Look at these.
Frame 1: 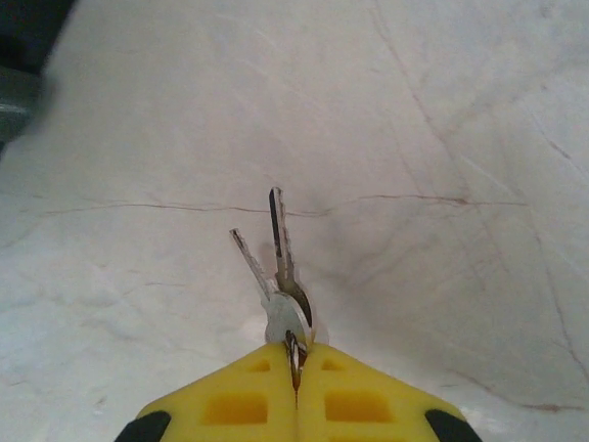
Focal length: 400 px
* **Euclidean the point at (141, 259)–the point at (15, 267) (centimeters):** 7.6
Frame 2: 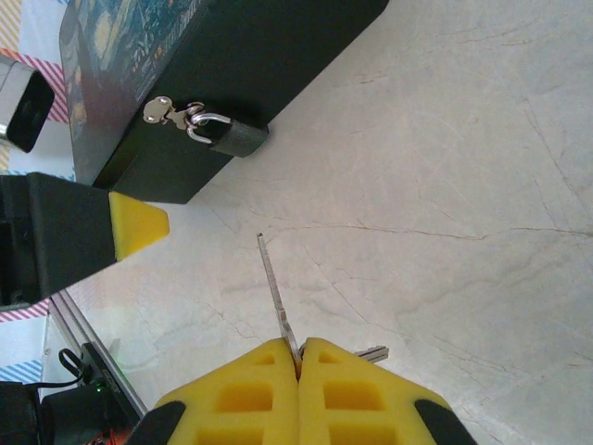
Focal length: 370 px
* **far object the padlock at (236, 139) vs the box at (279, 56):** padlock
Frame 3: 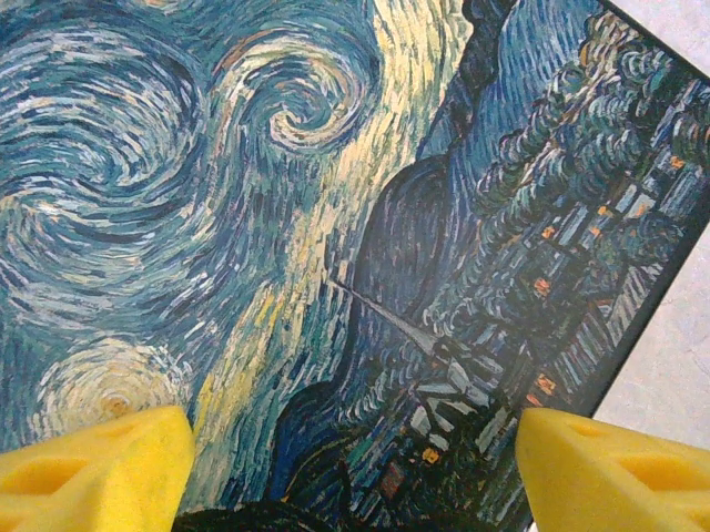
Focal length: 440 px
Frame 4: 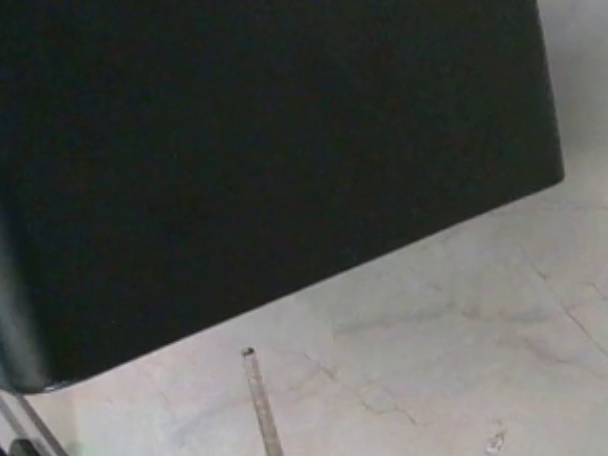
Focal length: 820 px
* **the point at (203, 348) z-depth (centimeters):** 42.4
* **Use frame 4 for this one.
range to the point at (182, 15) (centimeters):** 16.4
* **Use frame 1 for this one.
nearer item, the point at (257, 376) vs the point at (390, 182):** point at (257, 376)
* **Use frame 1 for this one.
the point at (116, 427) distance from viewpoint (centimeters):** 16.1
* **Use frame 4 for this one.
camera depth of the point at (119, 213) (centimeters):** 15.6
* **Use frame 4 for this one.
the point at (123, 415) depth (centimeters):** 47.6
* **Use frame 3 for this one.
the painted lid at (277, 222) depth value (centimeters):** 10.1
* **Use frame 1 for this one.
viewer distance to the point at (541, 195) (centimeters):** 9.3
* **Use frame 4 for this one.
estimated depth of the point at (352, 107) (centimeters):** 18.6
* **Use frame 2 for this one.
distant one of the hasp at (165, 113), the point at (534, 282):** hasp at (165, 113)
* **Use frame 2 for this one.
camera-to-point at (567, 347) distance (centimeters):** 13.6
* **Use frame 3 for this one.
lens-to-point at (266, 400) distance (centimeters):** 10.0
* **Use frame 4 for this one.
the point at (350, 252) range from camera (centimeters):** 18.7
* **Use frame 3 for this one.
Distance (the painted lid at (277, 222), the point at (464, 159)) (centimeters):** 4.9
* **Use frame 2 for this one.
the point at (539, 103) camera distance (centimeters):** 14.4
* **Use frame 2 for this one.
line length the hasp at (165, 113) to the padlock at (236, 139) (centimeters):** 4.7
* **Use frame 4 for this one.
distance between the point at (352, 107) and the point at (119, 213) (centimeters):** 6.0
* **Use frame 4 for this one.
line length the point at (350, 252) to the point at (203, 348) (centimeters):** 25.2
